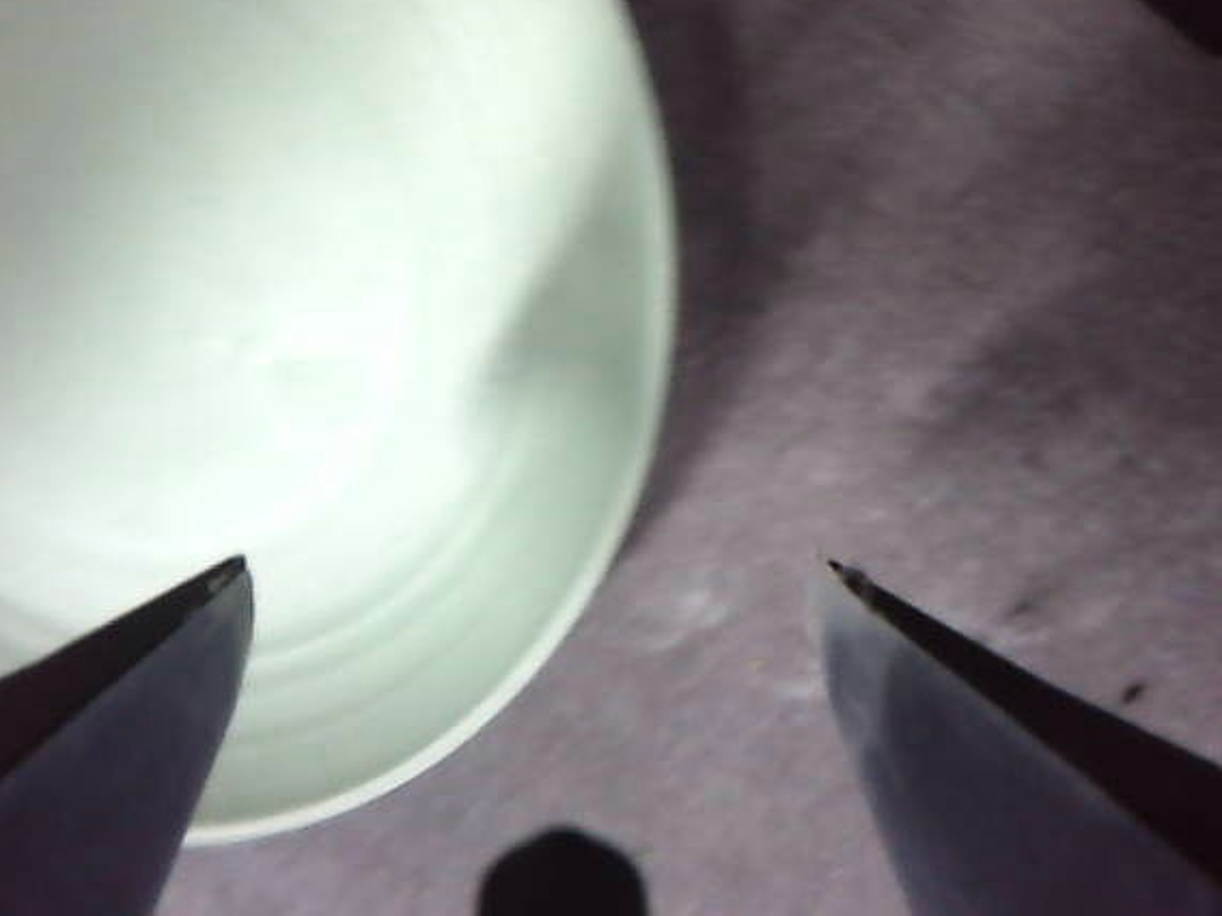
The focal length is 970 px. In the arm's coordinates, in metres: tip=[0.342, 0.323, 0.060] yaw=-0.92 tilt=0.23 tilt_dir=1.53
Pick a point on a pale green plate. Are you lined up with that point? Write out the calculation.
Pale green plate: pixel (261, 205)
Where the gripper would land: (567, 538)
Gap right in the picture ≈ -0.057 m
Gap up in the picture ≈ 0.049 m
Picture right, in the arm's axes = (cos(yaw), sin(yaw)) = (cos(-0.92), sin(-0.92)) = (0.606, -0.796)
Picture up, in the arm's axes = (-sin(yaw), cos(yaw)) = (0.796, 0.606)
Move = gap right × picture right + gap up × picture up = -0.057 × (0.606, -0.796) + 0.049 × (0.796, 0.606) = (0.004, 0.075) m
Target = tip + move = (0.342, 0.323) + (0.004, 0.075) = (0.346, 0.398) m
Length of the move = √(0.004² + 0.075²) = 0.075 m
Lined up (within 0.02 m)? 0.075 ≥ 0.02, so no
